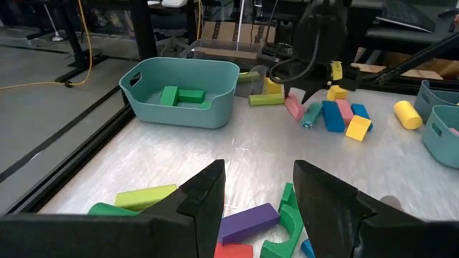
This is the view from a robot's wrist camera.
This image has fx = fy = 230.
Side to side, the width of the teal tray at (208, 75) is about 199 mm.
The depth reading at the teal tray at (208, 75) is 491 mm.
